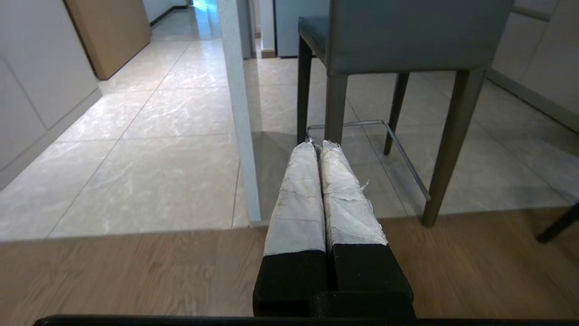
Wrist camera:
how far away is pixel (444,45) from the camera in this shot ~63.7 centimeters
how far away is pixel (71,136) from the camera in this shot ~154.0 centimeters
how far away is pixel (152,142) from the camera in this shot ~147.9 centimeters
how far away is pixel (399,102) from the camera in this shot ~118.6 centimeters
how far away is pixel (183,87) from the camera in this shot ~204.1 centimeters
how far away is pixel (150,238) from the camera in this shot ~99.8 centimeters
